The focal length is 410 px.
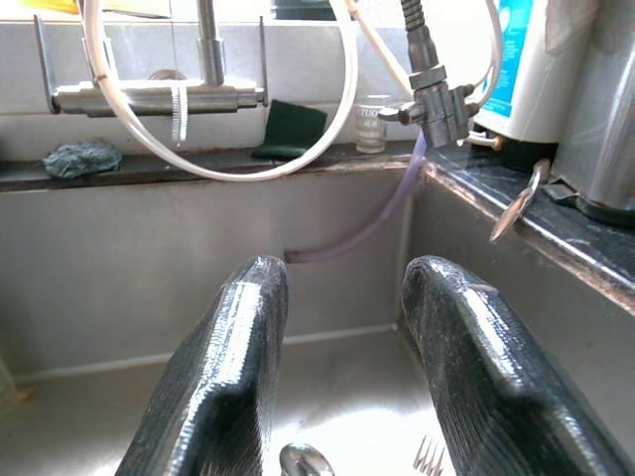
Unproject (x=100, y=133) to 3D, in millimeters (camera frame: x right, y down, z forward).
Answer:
(-218, -102, 389)

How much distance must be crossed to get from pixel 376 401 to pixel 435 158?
266mm

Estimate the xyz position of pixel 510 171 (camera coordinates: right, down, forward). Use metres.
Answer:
(0.181, -0.062, 0.374)

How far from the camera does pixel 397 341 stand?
497 millimetres

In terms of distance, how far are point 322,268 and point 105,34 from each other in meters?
0.322

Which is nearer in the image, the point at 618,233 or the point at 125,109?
the point at 618,233

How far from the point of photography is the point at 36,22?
34.4 cm

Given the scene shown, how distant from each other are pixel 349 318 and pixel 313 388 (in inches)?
3.99

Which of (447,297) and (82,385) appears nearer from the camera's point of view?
(447,297)

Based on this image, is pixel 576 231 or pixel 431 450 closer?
pixel 576 231

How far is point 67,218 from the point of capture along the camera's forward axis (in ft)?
1.236

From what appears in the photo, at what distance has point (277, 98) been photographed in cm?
42.3

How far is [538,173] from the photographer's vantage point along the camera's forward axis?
335 mm

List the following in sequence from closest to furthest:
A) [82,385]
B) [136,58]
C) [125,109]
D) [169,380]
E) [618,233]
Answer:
[169,380] < [618,233] < [125,109] < [136,58] < [82,385]

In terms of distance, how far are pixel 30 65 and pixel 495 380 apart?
0.458 meters

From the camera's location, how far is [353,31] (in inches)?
16.36

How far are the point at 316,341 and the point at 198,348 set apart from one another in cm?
45.0

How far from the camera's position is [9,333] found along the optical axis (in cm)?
41.3

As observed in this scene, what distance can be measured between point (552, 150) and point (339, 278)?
10.03 inches

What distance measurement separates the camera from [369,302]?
0.496 m

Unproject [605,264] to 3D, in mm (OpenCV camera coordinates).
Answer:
(168, 16, 229)

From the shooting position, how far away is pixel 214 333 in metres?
0.064

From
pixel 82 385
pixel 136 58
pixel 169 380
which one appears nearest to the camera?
pixel 169 380
